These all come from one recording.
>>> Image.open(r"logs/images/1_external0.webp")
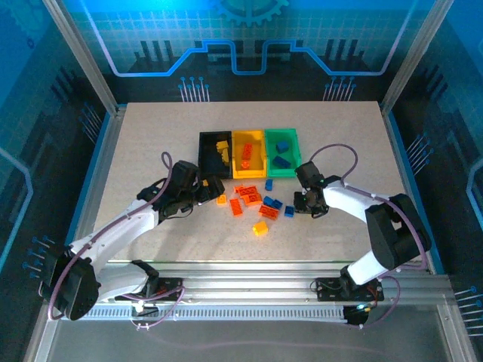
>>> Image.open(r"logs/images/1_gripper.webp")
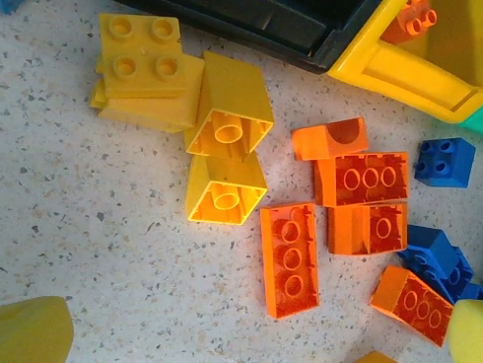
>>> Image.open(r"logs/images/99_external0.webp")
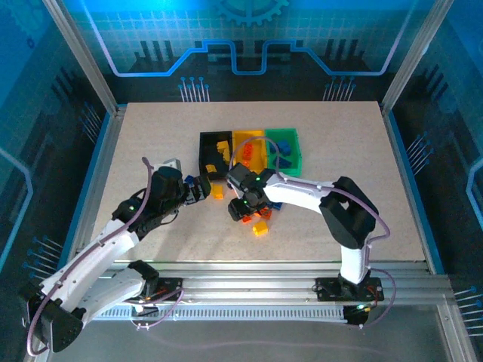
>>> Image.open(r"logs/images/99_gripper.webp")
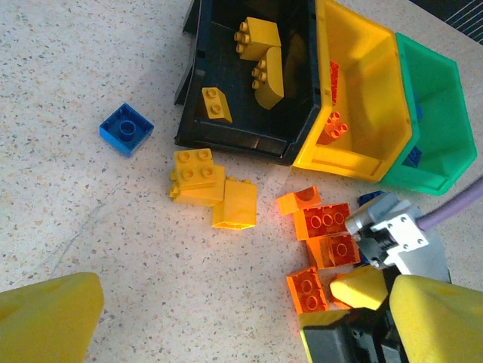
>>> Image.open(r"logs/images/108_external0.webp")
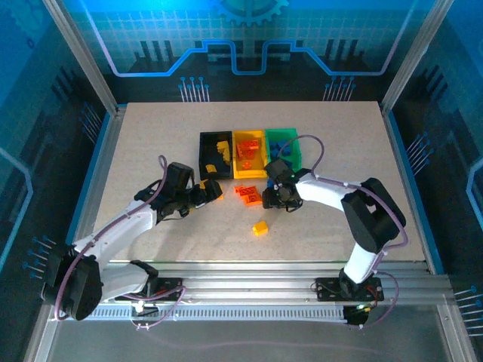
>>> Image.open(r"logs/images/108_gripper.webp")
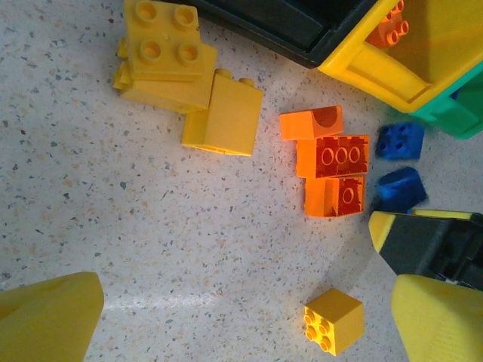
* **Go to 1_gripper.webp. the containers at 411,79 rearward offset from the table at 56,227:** 47 mm
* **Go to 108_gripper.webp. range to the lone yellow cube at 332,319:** 234 mm
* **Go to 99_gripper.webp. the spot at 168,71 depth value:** 301 mm
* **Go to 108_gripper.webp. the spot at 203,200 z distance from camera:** 191 mm
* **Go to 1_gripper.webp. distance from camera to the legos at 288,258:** 226 mm
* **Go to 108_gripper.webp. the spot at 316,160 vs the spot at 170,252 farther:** The spot at 316,160
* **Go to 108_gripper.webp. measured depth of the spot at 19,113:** 134 mm
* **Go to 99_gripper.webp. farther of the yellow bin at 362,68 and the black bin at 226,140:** The yellow bin
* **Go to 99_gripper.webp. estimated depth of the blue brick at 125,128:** 255 mm
